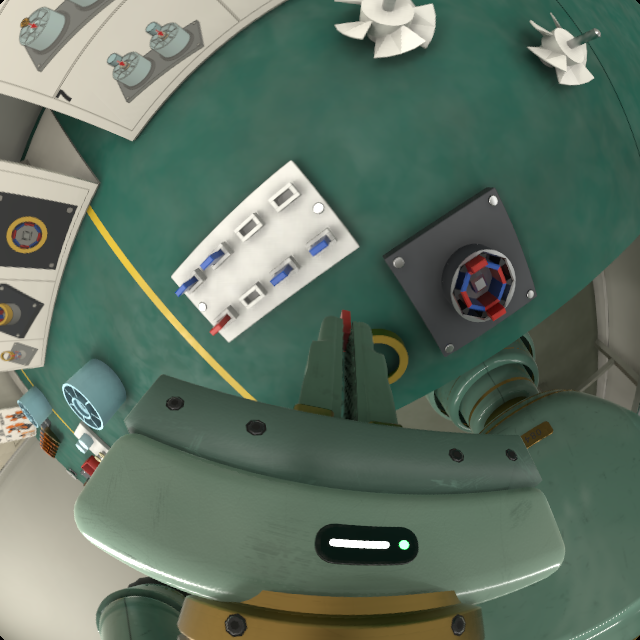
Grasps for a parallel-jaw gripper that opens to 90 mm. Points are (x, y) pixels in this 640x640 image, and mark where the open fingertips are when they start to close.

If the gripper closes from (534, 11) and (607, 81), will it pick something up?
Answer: Yes

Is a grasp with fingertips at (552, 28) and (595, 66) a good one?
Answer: Yes

